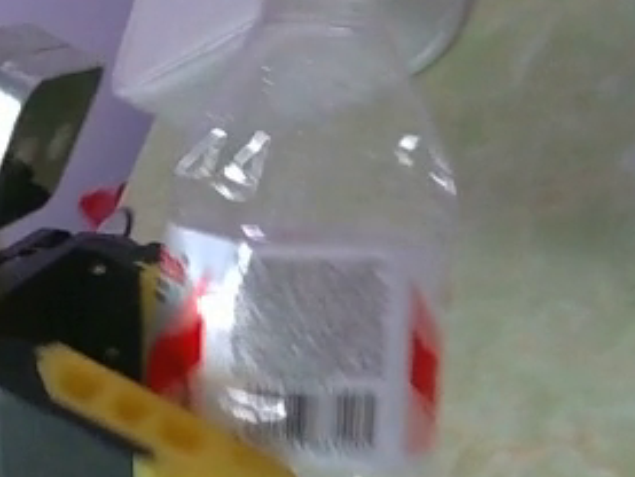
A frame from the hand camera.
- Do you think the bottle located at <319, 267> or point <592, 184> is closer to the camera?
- The bottle located at <319, 267>.
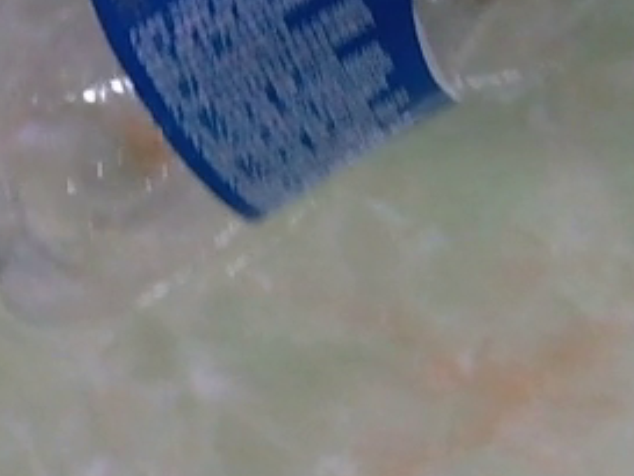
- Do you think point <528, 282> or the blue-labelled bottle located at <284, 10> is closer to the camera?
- The blue-labelled bottle located at <284, 10>.
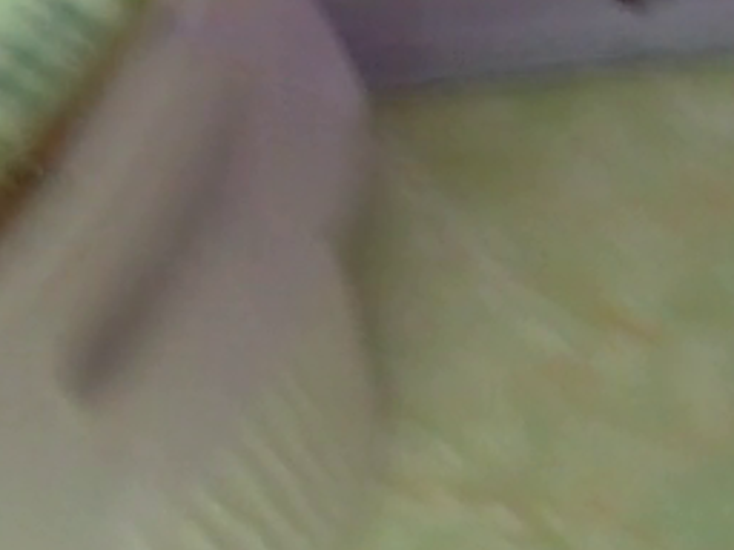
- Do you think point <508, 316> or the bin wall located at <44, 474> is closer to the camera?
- The bin wall located at <44, 474>.
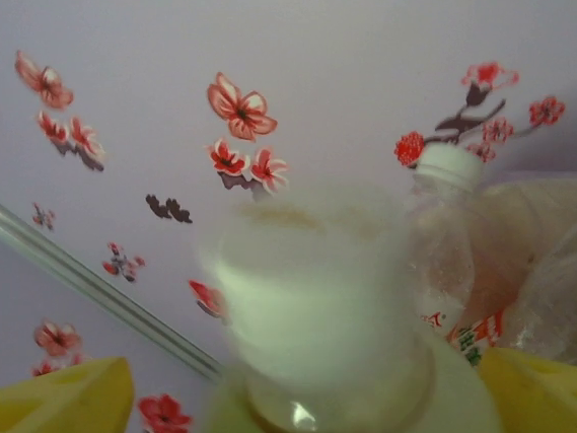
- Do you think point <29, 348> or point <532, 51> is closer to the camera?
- Point <532, 51>.
